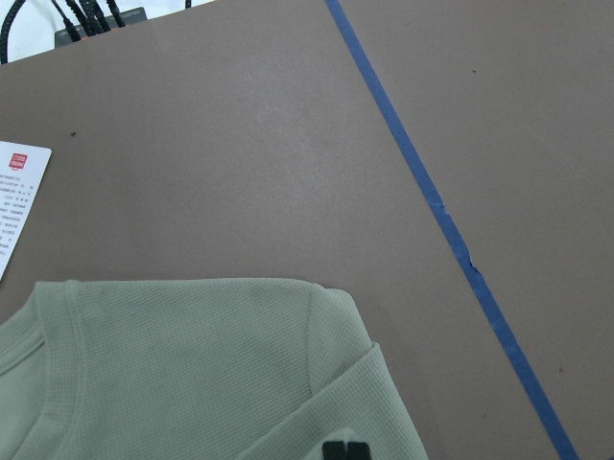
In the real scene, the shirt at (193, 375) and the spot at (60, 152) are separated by 18.1 centimetres, point to point.
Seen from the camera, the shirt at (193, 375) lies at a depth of 25.9 centimetres.
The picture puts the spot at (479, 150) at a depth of 31.4 centimetres.
